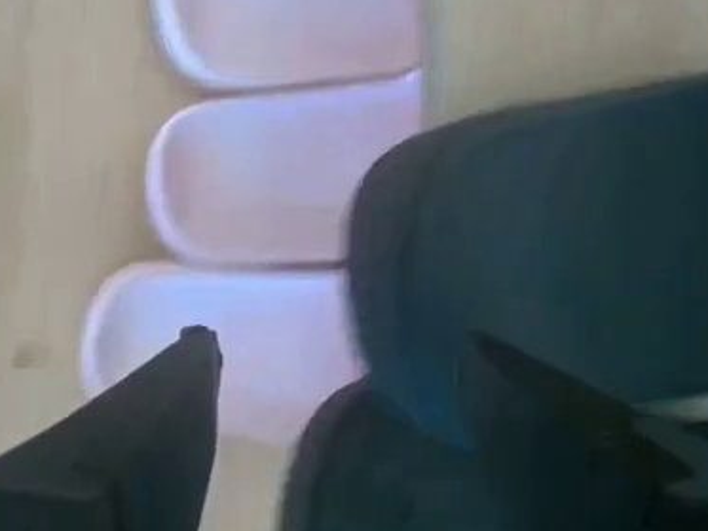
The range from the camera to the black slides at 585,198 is seventeen centimetres.
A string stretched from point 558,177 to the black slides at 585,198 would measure one centimetre.
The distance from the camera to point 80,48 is twenty-seven centimetres.
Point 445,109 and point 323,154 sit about twelve centimetres from each other.
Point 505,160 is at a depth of sixteen centimetres.
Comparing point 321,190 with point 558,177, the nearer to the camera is point 558,177.
